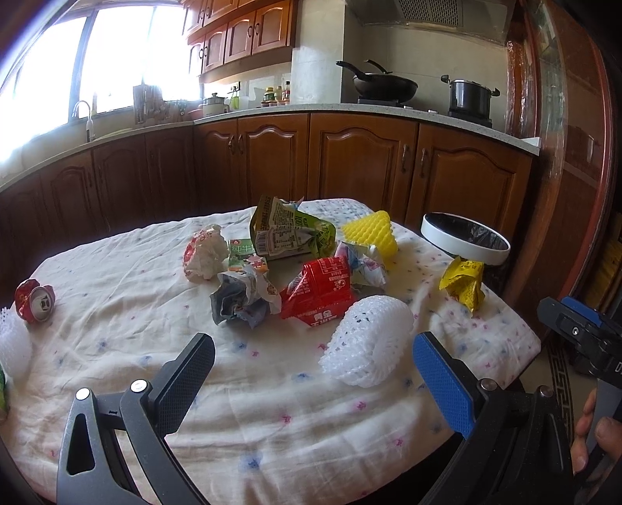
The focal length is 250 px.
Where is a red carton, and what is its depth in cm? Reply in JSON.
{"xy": [318, 297], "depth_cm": 26.4}
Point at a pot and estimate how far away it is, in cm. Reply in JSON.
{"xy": [372, 86], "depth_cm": 89.7}
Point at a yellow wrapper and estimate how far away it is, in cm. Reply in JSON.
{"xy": [461, 279], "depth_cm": 29.8}
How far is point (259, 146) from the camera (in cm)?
113.9
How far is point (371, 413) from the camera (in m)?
0.181
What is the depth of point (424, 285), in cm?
32.7
